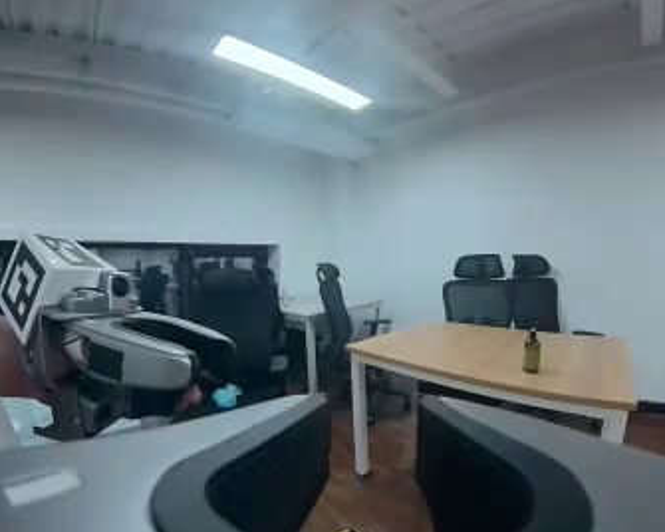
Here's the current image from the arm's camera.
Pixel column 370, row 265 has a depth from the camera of 2.6m.
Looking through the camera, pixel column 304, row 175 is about 2.6m away.
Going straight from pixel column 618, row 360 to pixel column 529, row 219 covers 1.1m.
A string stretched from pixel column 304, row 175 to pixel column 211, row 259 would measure 1.1m.
